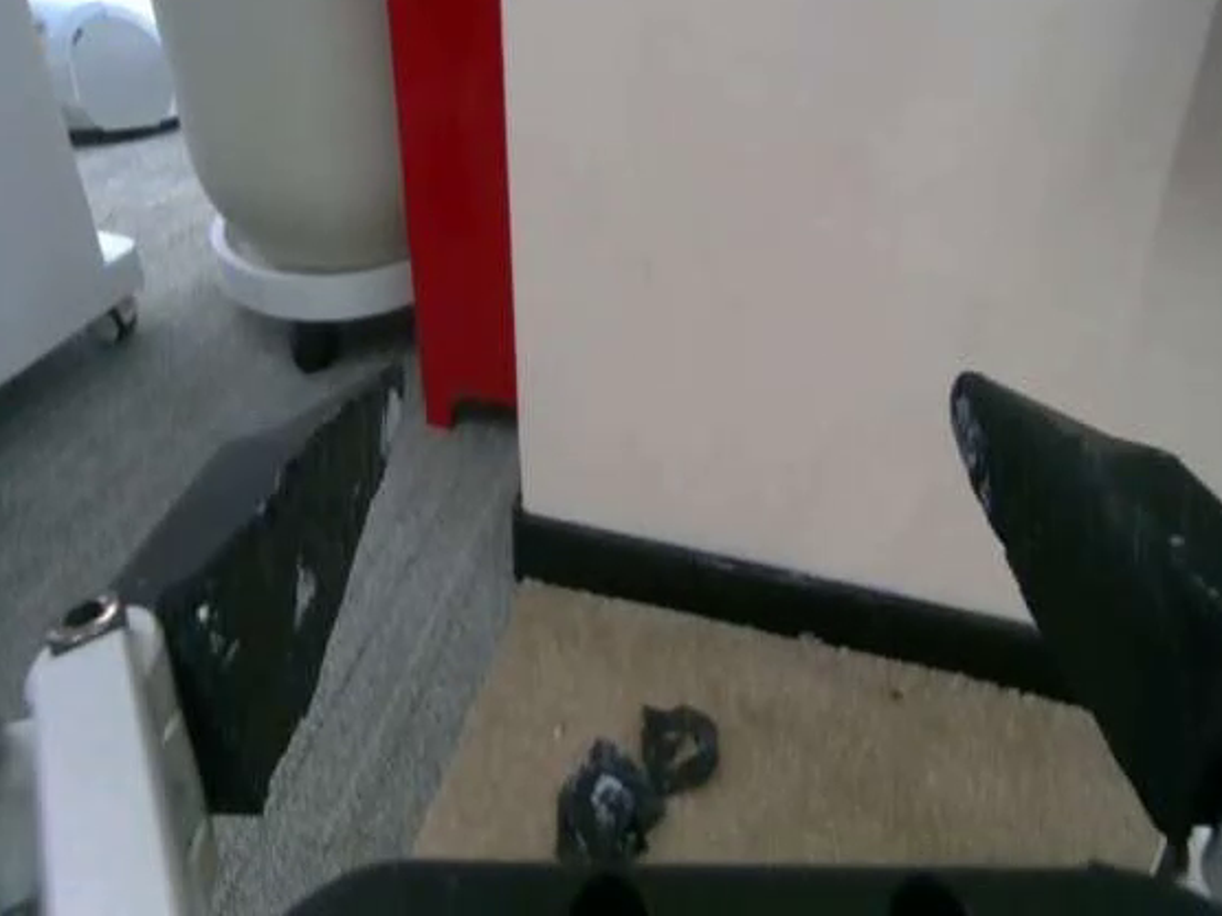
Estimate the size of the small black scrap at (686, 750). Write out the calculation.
Physical span ≈ 5.8 cm
Edge pixels: (642, 750), (717, 750)
Span in pixels = 717 - 642 = 75 px
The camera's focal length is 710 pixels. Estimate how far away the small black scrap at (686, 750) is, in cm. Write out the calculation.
Distance from the camera = focal length × physical span / span in pixels = 710 × 5.8 / 75 = 54.9 cm
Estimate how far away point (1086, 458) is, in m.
0.095
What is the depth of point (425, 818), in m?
0.517
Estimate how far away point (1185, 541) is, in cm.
8.2
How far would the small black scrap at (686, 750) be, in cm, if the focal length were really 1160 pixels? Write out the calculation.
Distance from the camera = focal length × physical span / span in pixels = 1160 × 5.8 / 75 = 89.7 cm
